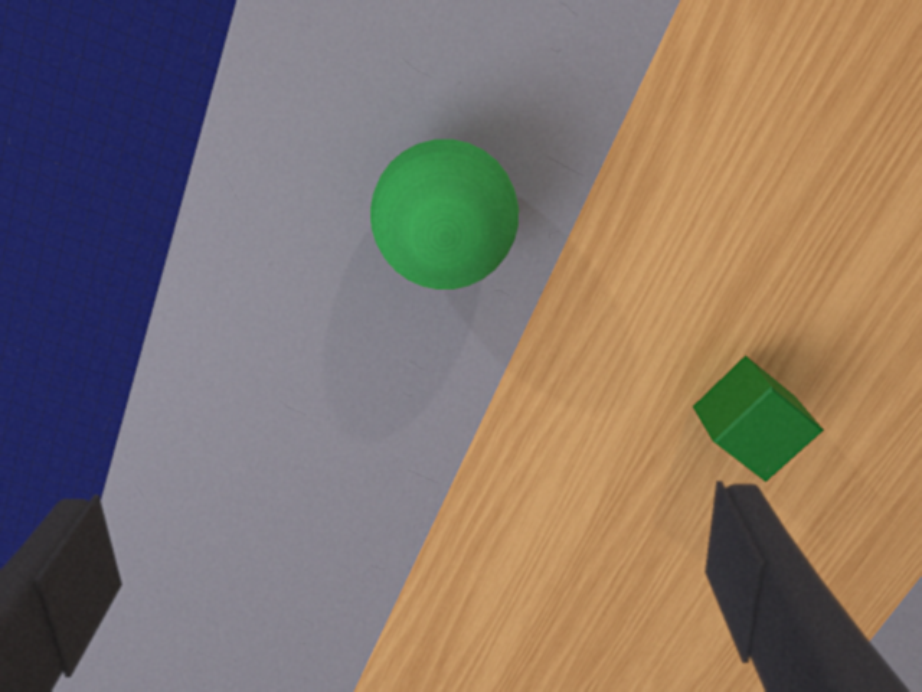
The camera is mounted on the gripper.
find the forward offset of the cube at column 757, row 420 from the fingertips along the tool axis
In inches, please. Round it. Leave out the unit.
8
Where is the cube at column 757, row 420 left-right relative to the gripper fingers, and how far, in inches? Round it. Leave out the unit. Positive means right.
5
Figure out the three-component gripper-frame offset to the ball at column 444, row 214. In inches, please. Round it. Leave out the unit. Use signs: + is right and down and forward.
(0, 0, 7)
Pixel column 605, row 58, left of the hand or right of it?
right
Robot, how far forward along the gripper's axis is pixel column 561, row 260 from your fingertips, in inches? Round it. Leave out the unit.
9
How far does the arm still need to advance before the fingertips are even with pixel column 605, row 58, in inches? Round it. Leave out the unit.
9
